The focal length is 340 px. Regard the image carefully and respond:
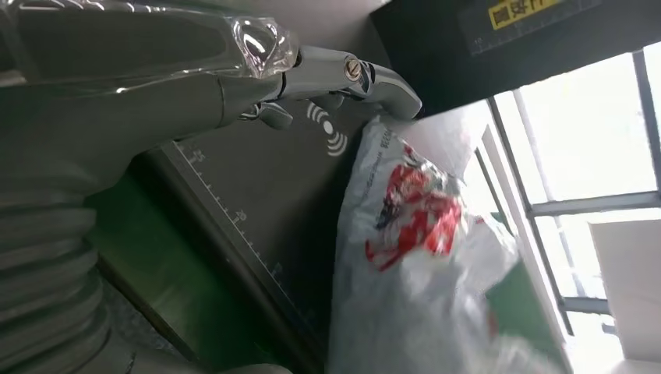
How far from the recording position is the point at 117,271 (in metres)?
0.176

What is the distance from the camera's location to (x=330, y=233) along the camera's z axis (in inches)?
10.27

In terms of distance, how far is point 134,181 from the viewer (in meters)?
0.186
